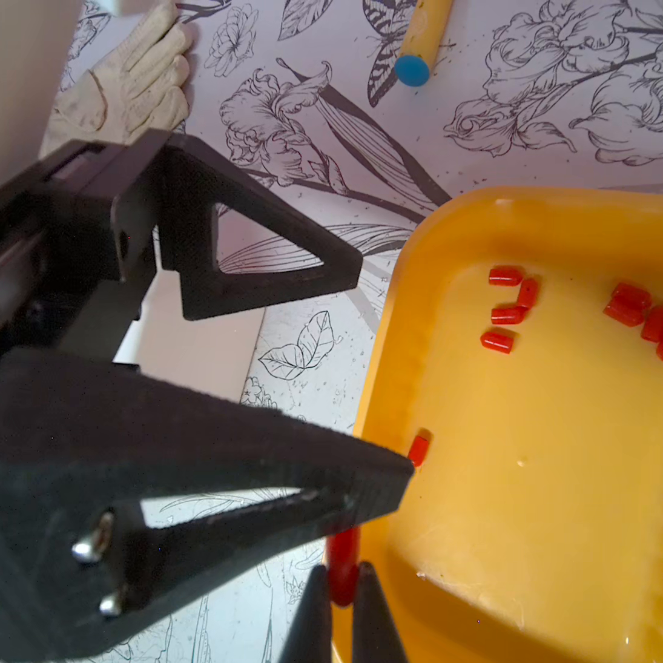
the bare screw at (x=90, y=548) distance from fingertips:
5 cm
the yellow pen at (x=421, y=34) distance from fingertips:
31 cm
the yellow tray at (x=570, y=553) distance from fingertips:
19 cm
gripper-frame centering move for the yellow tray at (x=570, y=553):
13 cm right / 10 cm down
